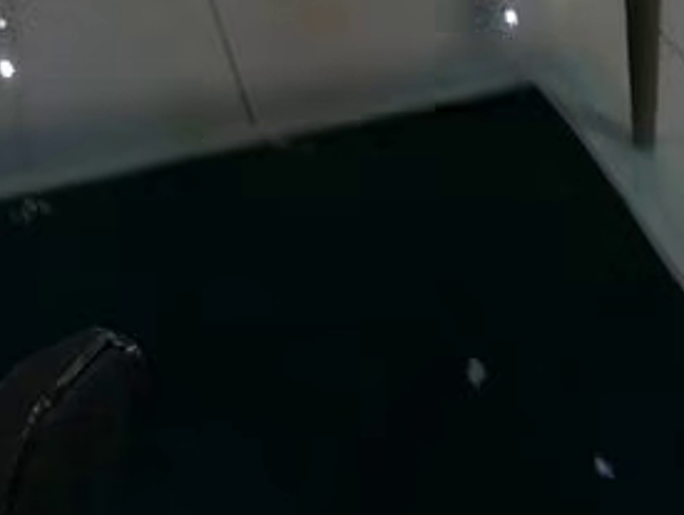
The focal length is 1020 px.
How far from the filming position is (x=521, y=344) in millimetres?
956

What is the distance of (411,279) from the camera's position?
1011mm

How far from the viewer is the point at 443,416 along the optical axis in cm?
90.9

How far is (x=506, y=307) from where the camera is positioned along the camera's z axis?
3.234 feet

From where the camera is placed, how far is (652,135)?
3.693 ft

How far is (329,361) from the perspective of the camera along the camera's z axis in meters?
0.949

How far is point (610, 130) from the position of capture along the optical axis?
45.41 inches

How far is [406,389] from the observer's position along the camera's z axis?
927mm

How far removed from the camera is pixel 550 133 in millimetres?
1150
